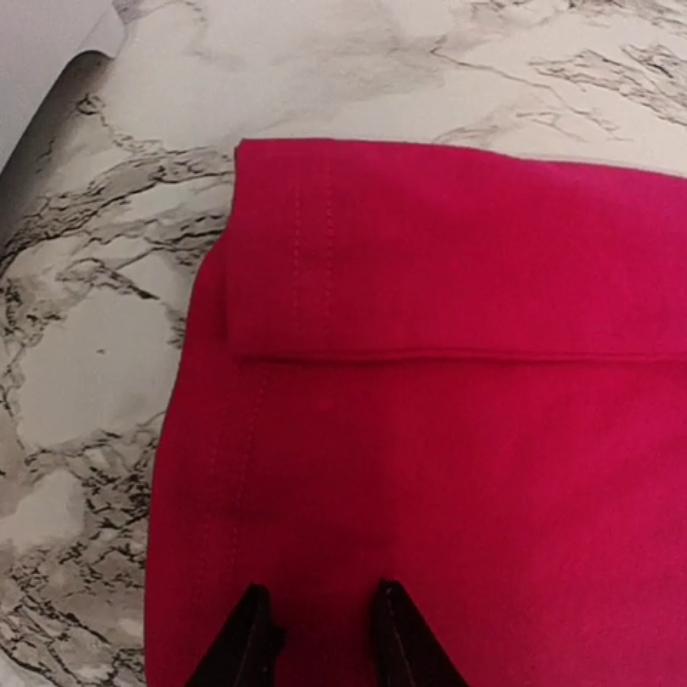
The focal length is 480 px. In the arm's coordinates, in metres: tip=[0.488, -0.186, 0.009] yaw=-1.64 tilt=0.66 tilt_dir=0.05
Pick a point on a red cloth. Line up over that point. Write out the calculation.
Red cloth: pixel (474, 379)
Where the gripper would land: (324, 604)
Gap right in the image ~ 0.034 m
Gap up in the image ~ 0.047 m
Image right, in the arm's axes = (cos(yaw), sin(yaw)) = (cos(-1.64), sin(-1.64)) = (-0.069, -0.998)
Image up, in the arm's axes = (-sin(yaw), cos(yaw)) = (0.998, -0.069)
Move = gap right * image right + gap up * image up = 0.034 * (-0.069, -0.998) + 0.047 * (0.998, -0.069) = (0.045, -0.037) m
Goal = tip + move = (0.488, -0.186) + (0.045, -0.037) = (0.533, -0.223) m
Length of the move = sqrt(0.045**2 + (-0.037)**2) = 0.058 m
Lined up before moving (within 0.02 m)? 0.058 >= 0.02, so no
